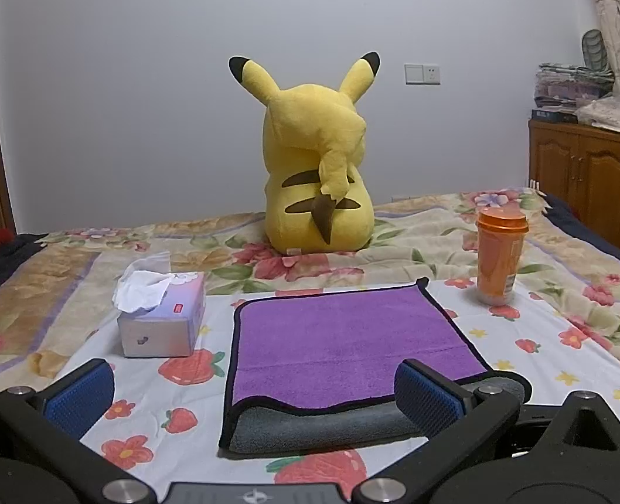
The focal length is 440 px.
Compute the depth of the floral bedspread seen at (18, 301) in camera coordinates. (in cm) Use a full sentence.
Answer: Relative to the camera, the floral bedspread seen at (18, 301) sits at a depth of 63.9 centimeters.
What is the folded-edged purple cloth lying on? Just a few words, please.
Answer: a white strawberry-and-flower-print sheet
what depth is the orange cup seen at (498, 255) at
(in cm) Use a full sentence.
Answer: The orange cup seen at (498, 255) sits 59.9 centimeters from the camera.
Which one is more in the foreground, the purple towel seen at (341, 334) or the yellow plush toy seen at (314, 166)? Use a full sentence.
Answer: Looking at the purple towel seen at (341, 334) and the yellow plush toy seen at (314, 166), the camera sits closer to the purple towel.
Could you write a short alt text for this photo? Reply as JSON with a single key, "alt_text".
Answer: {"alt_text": "A robot gripper's view of a bed with a cloth spread out on it, a tissue box, a lidded cup and a large plush toy facing the wall."}
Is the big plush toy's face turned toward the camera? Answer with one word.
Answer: No
